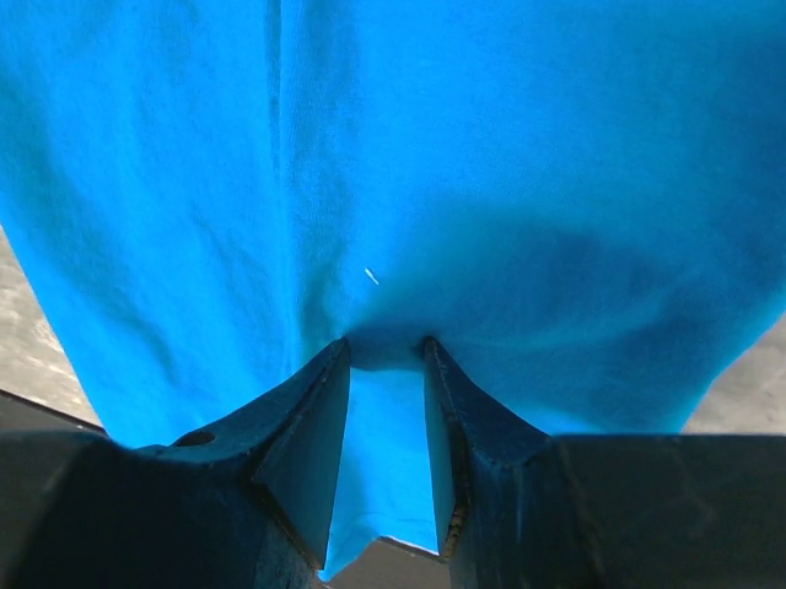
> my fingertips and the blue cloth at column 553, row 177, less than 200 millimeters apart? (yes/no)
yes
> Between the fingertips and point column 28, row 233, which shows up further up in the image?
point column 28, row 233
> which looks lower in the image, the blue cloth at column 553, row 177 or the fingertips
the fingertips
